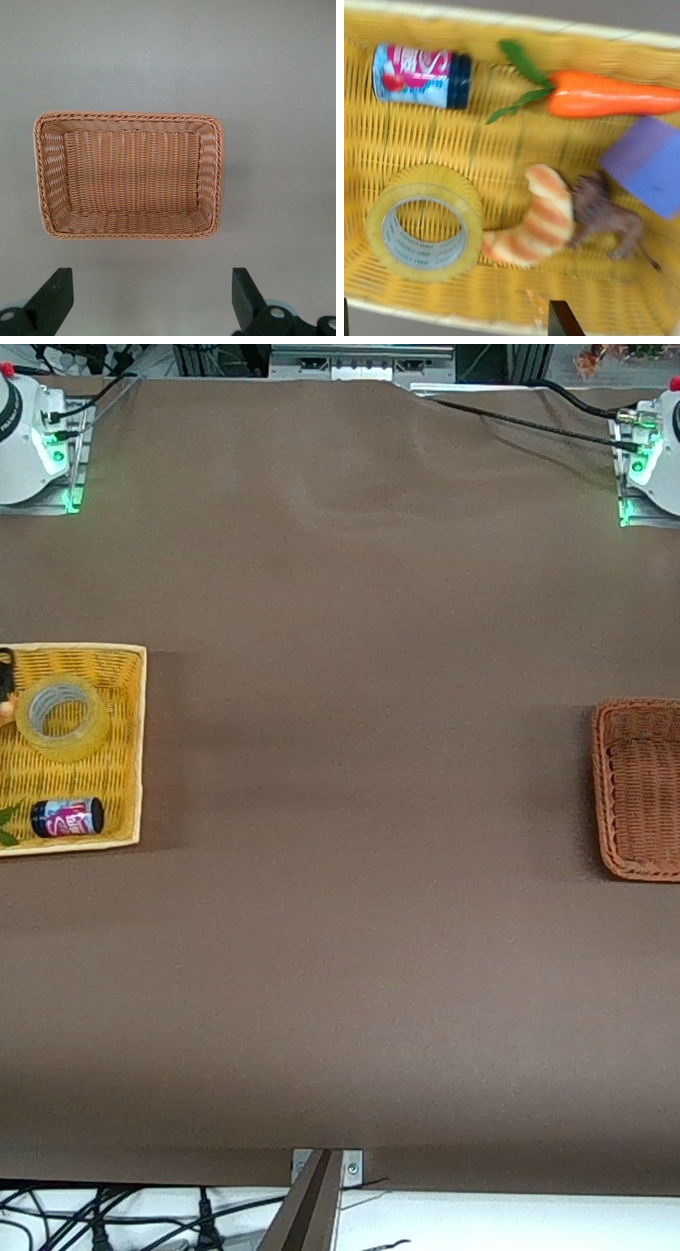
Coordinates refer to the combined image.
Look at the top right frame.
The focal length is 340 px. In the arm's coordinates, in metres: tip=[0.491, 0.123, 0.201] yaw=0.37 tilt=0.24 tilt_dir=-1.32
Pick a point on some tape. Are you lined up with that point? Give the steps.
Tape: pixel (426, 183)
Where the gripper would land: (467, 172)
Offset right in the picture ~ -0.034 m
Offset up in the picture ~ 0.008 m (as if seen from straight overhead; perspective puts the point's pixel below the landing spot)
Picture right, in the arm's axes = (cos(yaw), sin(yaw)) = (cos(0.37), sin(0.37)) = (0.932, 0.362)
Picture up, in the arm's axes = (-sin(yaw), cos(yaw)) = (-0.362, 0.932)
Move = offset right * picture right + offset up * picture up = -0.034 * (0.932, 0.362) + 0.008 * (-0.362, 0.932) = (-0.035, -0.005) m
New position = tip + move = (0.491, 0.123) + (-0.035, -0.005) = (0.456, 0.118) m
Length of the move = sqrt((-0.035)**2 + (-0.005)**2) = 0.035 m
Lined up (within 0.02 m)? 0.035 >= 0.02, so no
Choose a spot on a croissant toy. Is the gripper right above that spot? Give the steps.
Croissant toy: pixel (538, 222)
Where the gripper would land: (467, 172)
Offset right in the picture ~ 0.071 m
Offset up in the picture ~ -0.043 m
Picture right, in the arm's axes = (cos(yaw), sin(yaw)) = (cos(0.37), sin(0.37)) = (0.932, 0.362)
Picture up, in the arm's axes = (-sin(yaw), cos(yaw)) = (-0.362, 0.932)
Move = offset right * picture right + offset up * picture up = 0.071 * (0.932, 0.362) + (-0.043) * (-0.362, 0.932) = (0.082, -0.014) m
New position = tip + move = (0.491, 0.123) + (0.082, -0.014) = (0.573, 0.109) m
Length of the move = sqrt(0.082**2 + (-0.014)**2) = 0.083 m
Lined up (within 0.02 m)? 0.083 >= 0.02, so no
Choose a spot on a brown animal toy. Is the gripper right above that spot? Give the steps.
Brown animal toy: pixel (604, 222)
Where the gripper would land: (467, 172)
Offset right in the picture ~ 0.135 m
Offset up in the picture ~ -0.040 m
Picture right, in the arm's axes = (cos(yaw), sin(yaw)) = (cos(0.37), sin(0.37)) = (0.932, 0.362)
Picture up, in the arm's axes = (-sin(yaw), cos(yaw)) = (-0.362, 0.932)
Move = offset right * picture right + offset up * picture up = 0.135 * (0.932, 0.362) + (-0.040) * (-0.362, 0.932) = (0.140, 0.012) m
New position = tip + move = (0.491, 0.123) + (0.140, 0.012) = (0.631, 0.135) m
Length of the move = sqrt(0.140**2 + 0.012**2) = 0.141 m
Lined up (within 0.02 m)? 0.141 >= 0.02, so no
